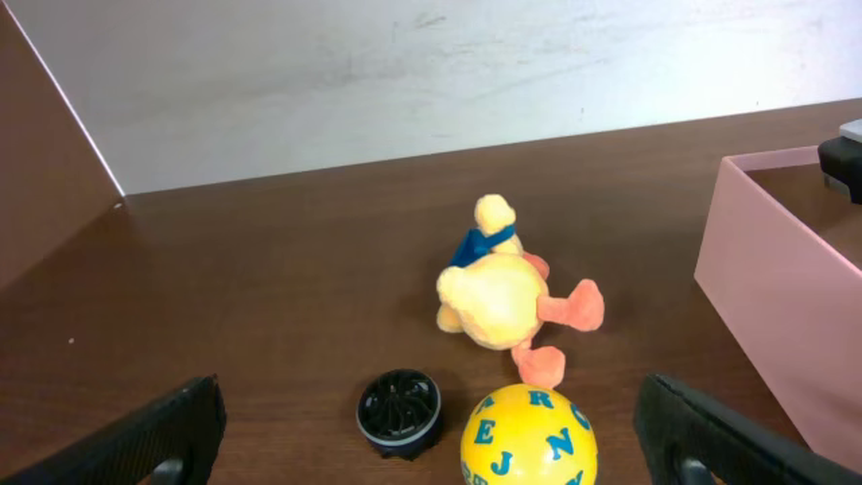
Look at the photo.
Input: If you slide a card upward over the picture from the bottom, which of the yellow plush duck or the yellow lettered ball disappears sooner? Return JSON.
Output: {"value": "the yellow lettered ball"}
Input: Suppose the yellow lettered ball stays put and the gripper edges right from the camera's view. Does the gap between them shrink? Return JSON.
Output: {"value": "yes"}
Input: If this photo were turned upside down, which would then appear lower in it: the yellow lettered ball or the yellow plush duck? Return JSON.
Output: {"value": "the yellow plush duck"}
